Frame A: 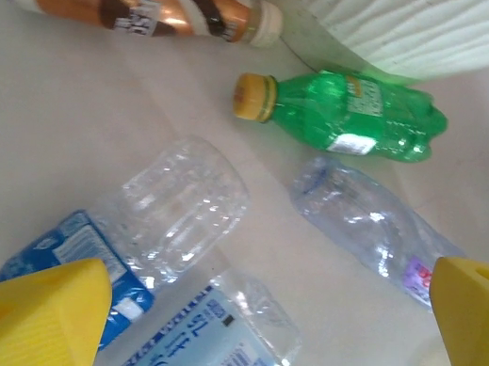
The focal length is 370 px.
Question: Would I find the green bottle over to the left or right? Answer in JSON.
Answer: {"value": "right"}

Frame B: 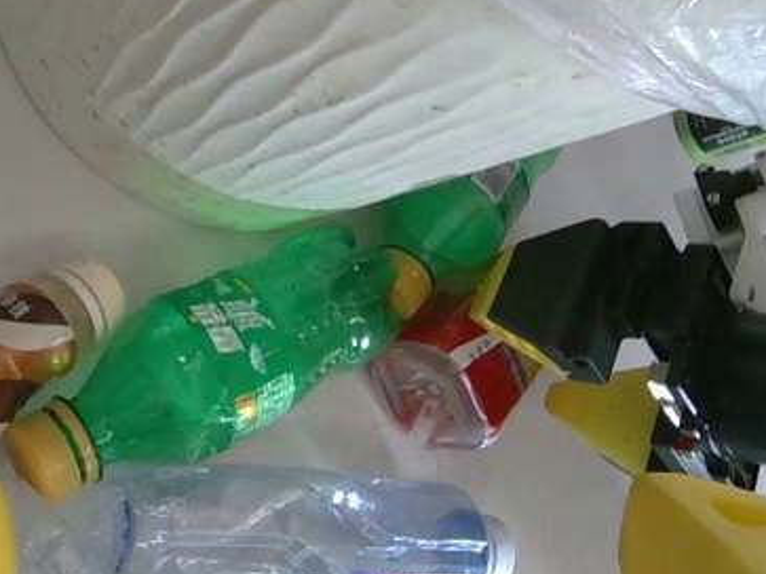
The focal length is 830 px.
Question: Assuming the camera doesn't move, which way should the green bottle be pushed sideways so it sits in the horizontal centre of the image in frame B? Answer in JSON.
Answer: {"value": "right"}

